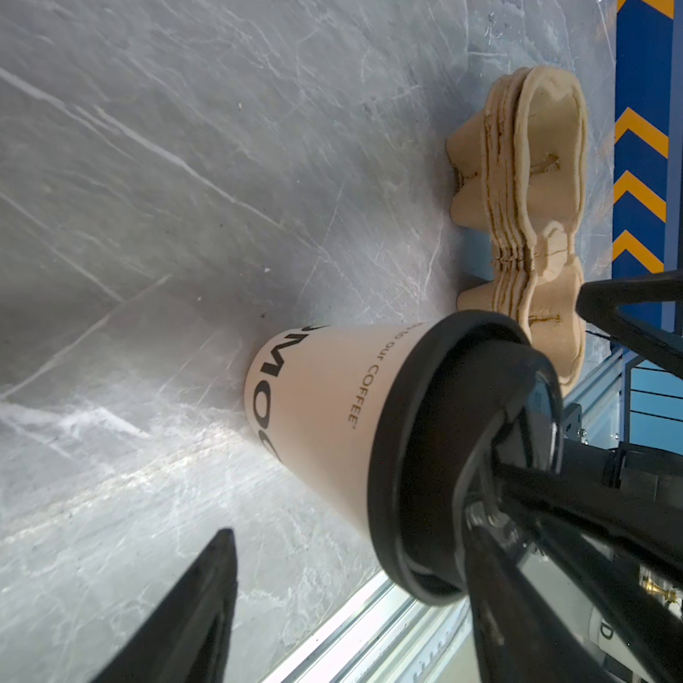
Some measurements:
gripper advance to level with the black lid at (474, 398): 2.5 cm
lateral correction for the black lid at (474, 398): right
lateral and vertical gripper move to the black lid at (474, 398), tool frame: 3.2 cm to the right, 2.4 cm up
